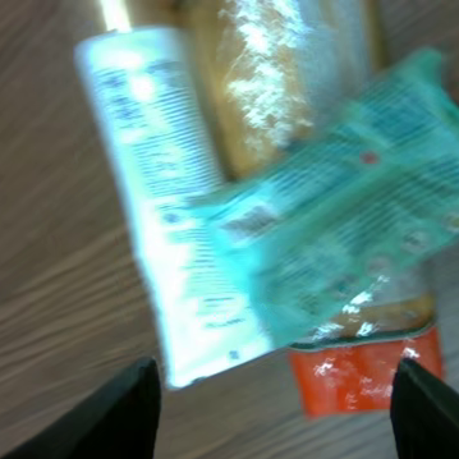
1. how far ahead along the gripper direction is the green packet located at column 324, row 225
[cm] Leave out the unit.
8.8
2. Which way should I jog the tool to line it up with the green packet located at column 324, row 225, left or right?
right
